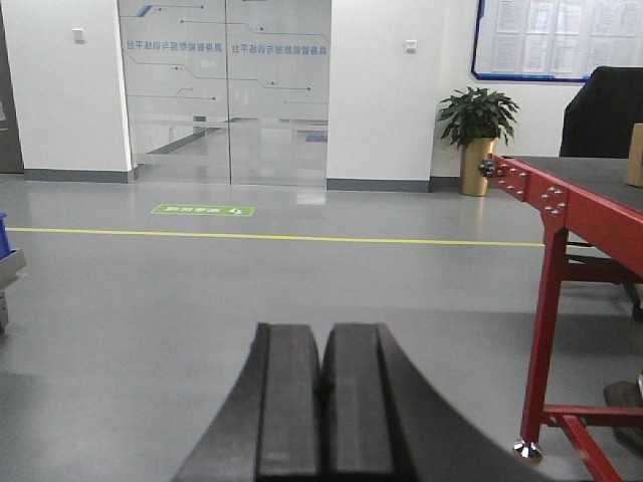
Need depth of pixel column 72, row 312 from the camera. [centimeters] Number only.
212.2
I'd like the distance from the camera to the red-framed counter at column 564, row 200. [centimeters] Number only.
119.0
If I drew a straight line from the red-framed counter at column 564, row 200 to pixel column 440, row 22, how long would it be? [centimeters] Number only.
340.5
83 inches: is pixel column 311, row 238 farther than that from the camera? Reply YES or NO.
YES
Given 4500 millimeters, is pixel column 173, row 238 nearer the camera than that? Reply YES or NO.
YES
